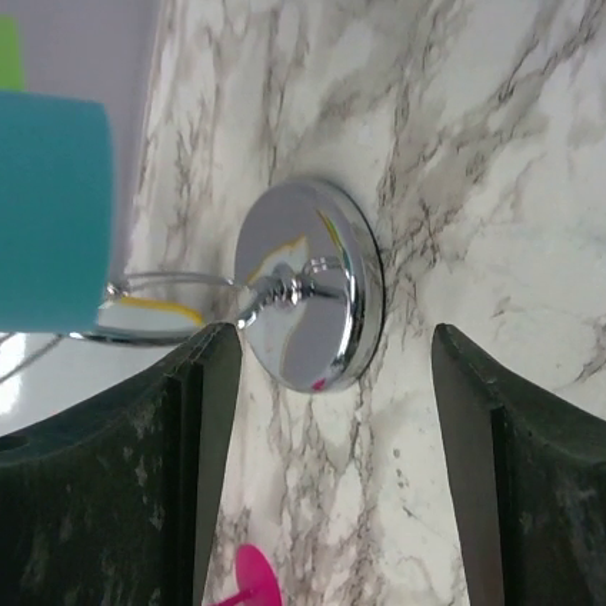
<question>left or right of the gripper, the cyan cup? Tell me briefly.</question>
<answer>Confirmed: left.</answer>
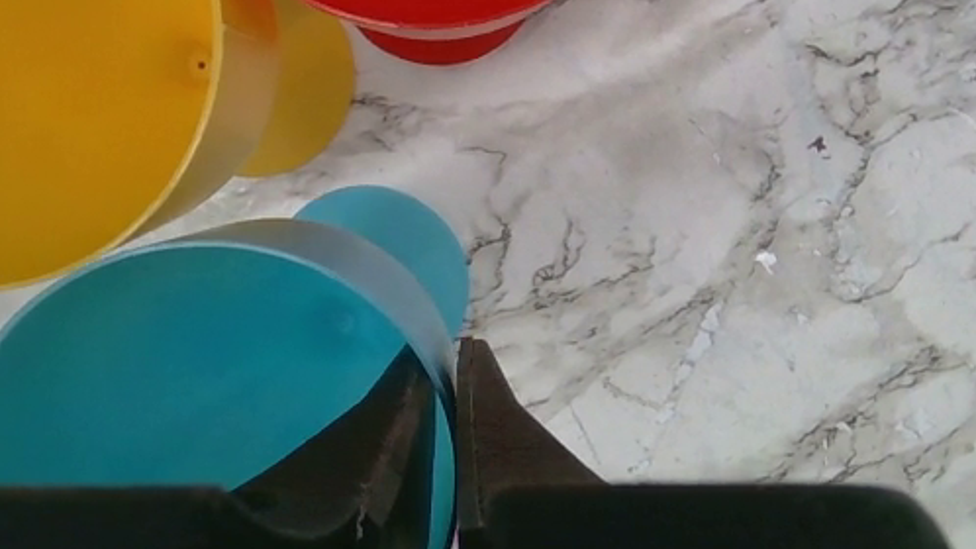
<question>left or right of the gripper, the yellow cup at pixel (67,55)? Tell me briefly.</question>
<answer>Confirmed: left.</answer>
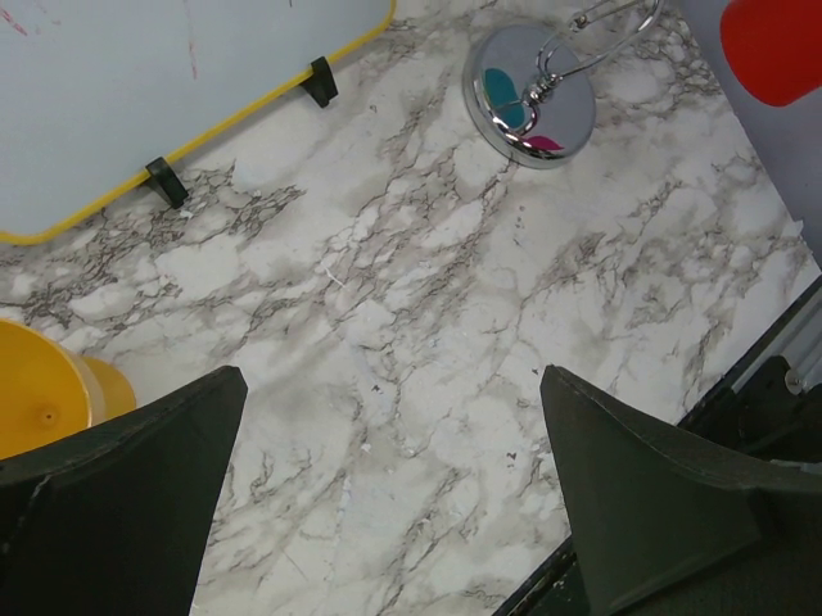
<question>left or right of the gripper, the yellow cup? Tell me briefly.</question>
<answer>Confirmed: left.</answer>
